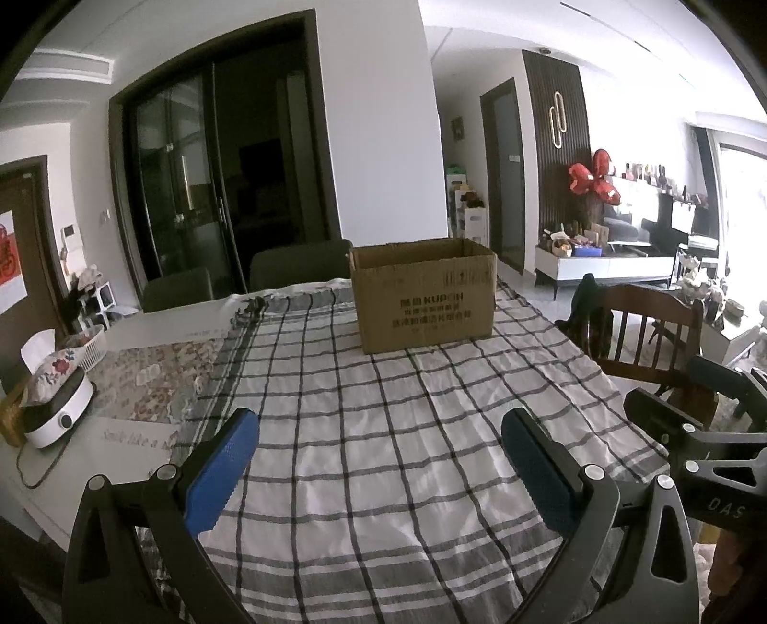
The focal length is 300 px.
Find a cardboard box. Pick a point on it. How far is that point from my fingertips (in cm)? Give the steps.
Where the fingertips would meet: pixel (379, 403), depth ≈ 13.1 cm
Cardboard box: pixel (422, 293), depth ≈ 44.7 cm
Ahead = object depth - fingertip depth = 44.7 - 13.1 = 31.6 cm
Right of the fingertips ≈ 6.4 cm
Down from the fingertips ≈ -8.5 cm
Straight-line distance = sqrt(ahead^2 + right^2 + down^2) = sqrt(31.6^2 + 6.4^2 + (-8.5)^2) = 33.3 cm
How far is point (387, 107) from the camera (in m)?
1.24
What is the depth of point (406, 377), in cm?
43.0
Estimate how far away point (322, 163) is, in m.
1.36
